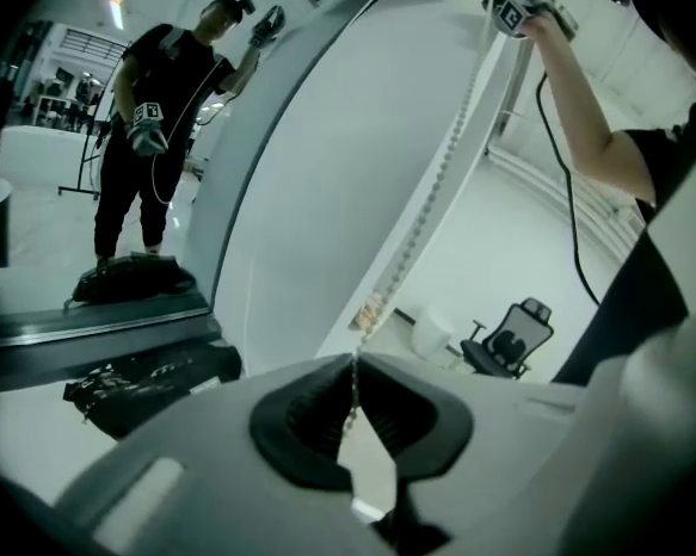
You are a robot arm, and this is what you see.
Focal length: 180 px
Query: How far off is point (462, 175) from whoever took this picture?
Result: 31.5 inches or so.
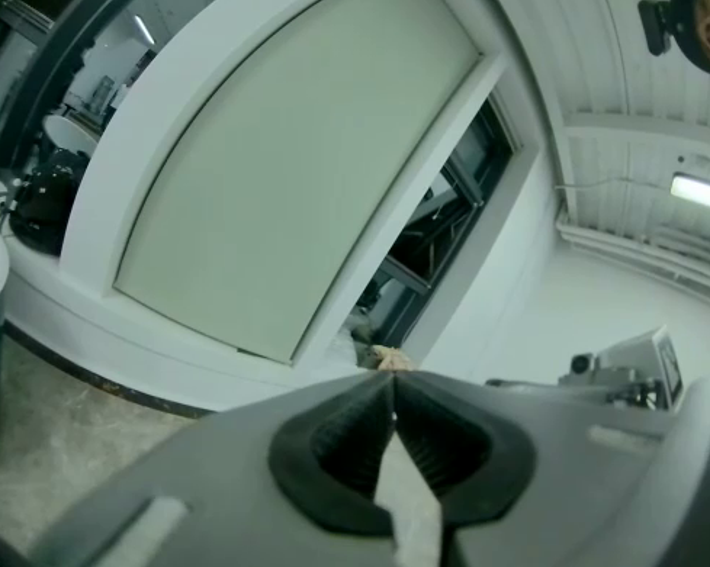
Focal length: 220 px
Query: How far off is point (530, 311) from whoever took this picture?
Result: 78.8 inches or so.
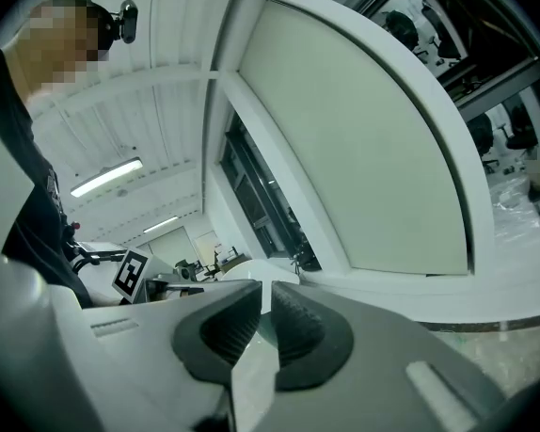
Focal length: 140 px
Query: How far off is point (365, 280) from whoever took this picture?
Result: 29.0 inches or so.
